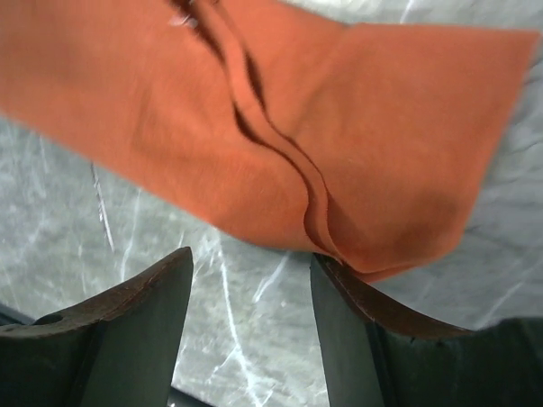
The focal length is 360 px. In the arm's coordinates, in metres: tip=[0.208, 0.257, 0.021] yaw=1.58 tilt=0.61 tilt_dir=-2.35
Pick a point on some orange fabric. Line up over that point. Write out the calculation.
Orange fabric: pixel (304, 131)
Where the gripper would land: (260, 247)
Gap right in the picture ≈ 0.020 m
Gap up in the picture ≈ 0.055 m
Picture right, in the arm's axes = (cos(yaw), sin(yaw)) = (cos(1.58), sin(1.58)) = (-0.009, 1.000)
Picture up, in the arm's axes = (-sin(yaw), cos(yaw)) = (-1.000, -0.009)
Move = gap right × picture right + gap up × picture up = 0.020 × (-0.009, 1.000) + 0.055 × (-1.000, -0.009) = (-0.055, 0.020) m
New position = tip + move = (0.208, 0.257) + (-0.055, 0.020) = (0.153, 0.277) m
Length of the move = √((-0.055)² + 0.020²) = 0.059 m
Lined up already (within 0.02 m)? 0.059 ≥ 0.02, so no
